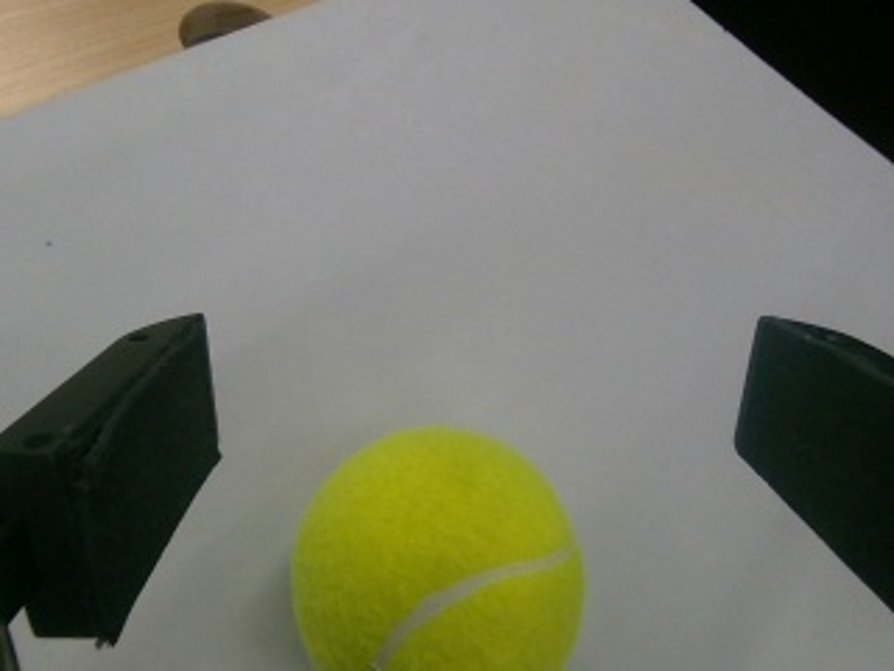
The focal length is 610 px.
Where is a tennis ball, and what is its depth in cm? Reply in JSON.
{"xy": [440, 552], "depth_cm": 11.5}
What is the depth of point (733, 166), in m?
0.295
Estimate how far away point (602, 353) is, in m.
0.225
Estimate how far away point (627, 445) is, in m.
0.210
